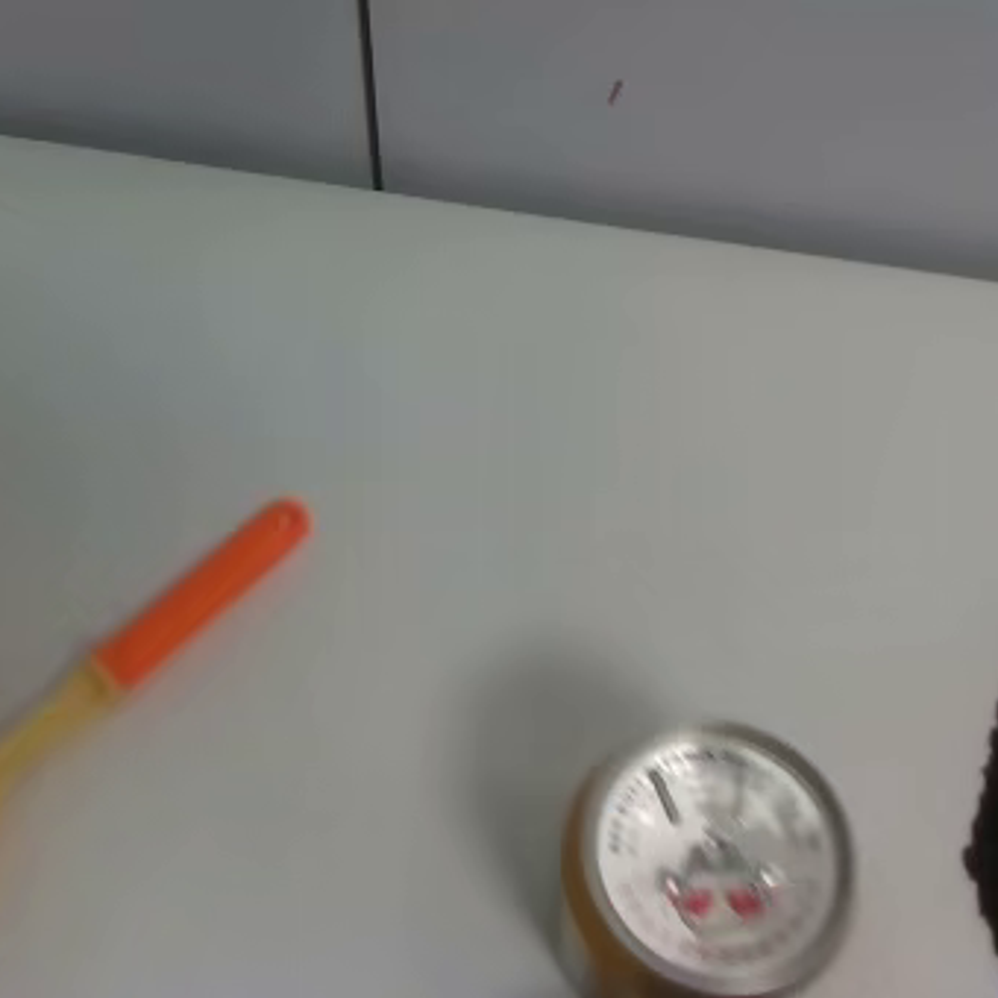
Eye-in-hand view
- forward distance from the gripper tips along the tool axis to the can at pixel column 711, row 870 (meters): 0.217
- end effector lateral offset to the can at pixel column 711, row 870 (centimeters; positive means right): +10.9
